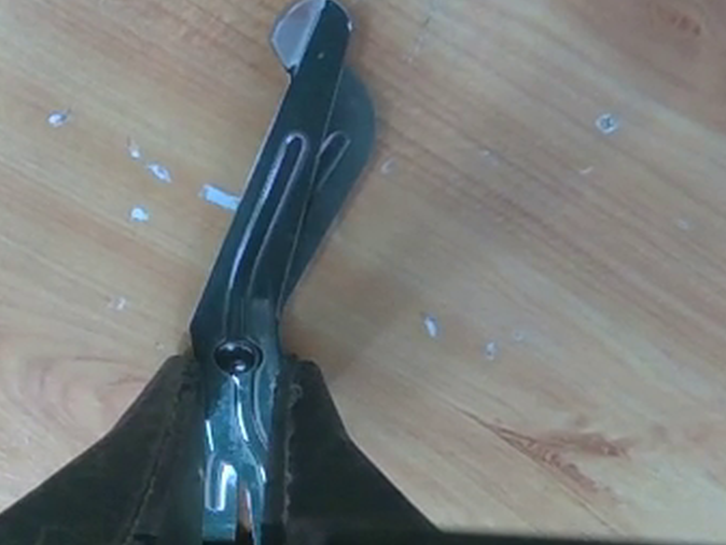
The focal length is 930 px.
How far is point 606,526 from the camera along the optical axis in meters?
0.175

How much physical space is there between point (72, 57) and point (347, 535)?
101 millimetres

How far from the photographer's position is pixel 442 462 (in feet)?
0.537

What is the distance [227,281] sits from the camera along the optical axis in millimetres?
138

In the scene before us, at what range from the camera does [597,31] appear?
125 millimetres

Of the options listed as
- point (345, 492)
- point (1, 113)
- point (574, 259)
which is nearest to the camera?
point (345, 492)

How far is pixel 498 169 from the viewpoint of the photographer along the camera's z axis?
0.442 feet

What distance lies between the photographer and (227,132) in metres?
0.128

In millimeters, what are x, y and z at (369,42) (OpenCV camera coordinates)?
(1, -31, 123)

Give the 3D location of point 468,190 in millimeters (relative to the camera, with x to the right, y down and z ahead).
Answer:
(15, -12, 136)

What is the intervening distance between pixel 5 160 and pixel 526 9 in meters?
0.074

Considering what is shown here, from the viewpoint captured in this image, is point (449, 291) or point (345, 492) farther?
point (449, 291)

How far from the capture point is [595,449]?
165 millimetres

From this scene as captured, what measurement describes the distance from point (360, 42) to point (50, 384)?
7.5cm

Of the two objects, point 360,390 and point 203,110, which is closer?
point 203,110

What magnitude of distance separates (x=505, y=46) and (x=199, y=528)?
0.241 ft

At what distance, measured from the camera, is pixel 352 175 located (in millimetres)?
133

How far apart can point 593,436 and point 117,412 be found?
0.266 ft

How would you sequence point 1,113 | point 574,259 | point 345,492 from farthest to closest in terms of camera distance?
1. point 574,259
2. point 1,113
3. point 345,492

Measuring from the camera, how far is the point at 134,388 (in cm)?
15.0

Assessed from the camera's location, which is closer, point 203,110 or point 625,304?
point 203,110

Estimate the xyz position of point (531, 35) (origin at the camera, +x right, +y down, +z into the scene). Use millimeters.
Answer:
(22, -31, 125)

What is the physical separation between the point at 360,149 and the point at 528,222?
0.092ft
